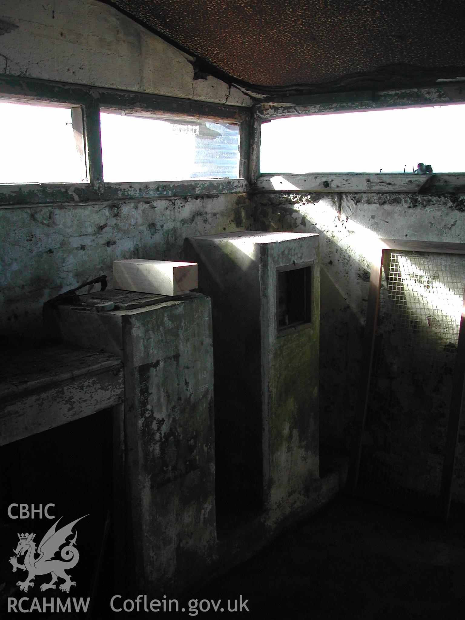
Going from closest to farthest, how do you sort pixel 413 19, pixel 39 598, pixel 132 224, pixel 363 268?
1. pixel 39 598
2. pixel 413 19
3. pixel 132 224
4. pixel 363 268

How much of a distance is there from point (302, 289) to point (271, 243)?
1.70 ft

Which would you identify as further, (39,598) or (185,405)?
(185,405)

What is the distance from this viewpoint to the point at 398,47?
299 centimetres

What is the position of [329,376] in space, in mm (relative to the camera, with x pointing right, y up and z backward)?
(730, -502, -4207)

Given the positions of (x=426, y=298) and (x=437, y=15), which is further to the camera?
(x=426, y=298)

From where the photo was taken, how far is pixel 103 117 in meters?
3.11

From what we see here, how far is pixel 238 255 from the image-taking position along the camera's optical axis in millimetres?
3201

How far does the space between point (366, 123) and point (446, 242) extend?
3.30ft

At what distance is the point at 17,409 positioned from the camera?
2008 millimetres

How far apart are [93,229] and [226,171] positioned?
1.47 metres

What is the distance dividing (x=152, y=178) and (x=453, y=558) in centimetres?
288

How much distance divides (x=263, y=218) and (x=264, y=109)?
0.81m

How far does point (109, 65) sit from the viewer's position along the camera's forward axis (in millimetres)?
3020

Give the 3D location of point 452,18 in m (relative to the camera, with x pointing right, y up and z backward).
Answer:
(1.02, 1.36, -2.59)

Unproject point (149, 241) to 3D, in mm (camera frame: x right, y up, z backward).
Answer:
(-503, 417, -3385)

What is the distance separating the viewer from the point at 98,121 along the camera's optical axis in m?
3.01

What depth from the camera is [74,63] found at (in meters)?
2.83

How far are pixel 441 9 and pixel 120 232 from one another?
195cm

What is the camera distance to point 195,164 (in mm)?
3844

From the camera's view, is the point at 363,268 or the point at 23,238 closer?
the point at 23,238

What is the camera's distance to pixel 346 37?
2932mm

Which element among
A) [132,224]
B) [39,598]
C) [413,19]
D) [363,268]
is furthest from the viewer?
[363,268]
